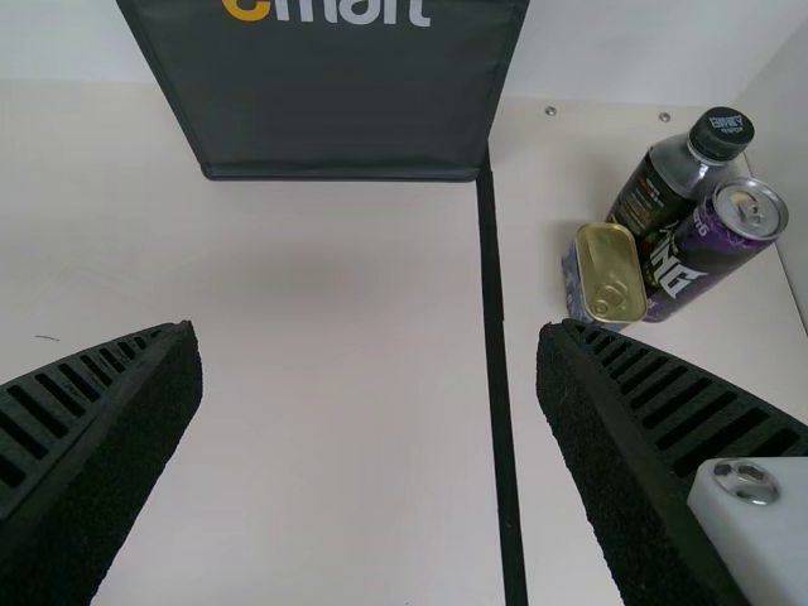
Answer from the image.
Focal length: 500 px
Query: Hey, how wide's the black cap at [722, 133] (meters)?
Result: About 0.04 m
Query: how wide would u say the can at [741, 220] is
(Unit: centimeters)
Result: About 5 cm
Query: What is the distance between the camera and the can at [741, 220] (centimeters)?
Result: About 35 cm
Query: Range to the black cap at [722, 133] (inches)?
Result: About 14 in
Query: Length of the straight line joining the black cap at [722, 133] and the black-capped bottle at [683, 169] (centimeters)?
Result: About 4 cm
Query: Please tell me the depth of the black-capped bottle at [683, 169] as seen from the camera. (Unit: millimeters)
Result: About 392 mm
